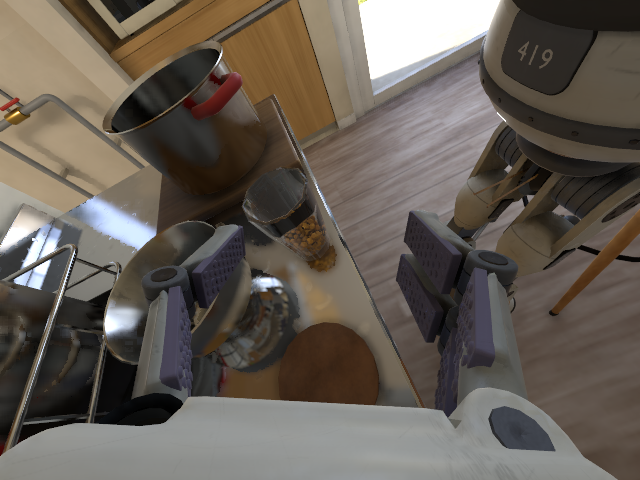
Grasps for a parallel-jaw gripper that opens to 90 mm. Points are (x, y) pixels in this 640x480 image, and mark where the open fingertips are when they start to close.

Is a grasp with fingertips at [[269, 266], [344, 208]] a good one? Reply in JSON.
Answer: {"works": false, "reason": "slips"}

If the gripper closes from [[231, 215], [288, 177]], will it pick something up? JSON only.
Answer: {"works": false, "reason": "slips"}

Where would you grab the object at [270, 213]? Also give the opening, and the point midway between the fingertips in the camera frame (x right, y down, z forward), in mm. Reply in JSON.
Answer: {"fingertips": [[253, 238], [322, 187]], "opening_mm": 87, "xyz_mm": [-32, -28, 250]}

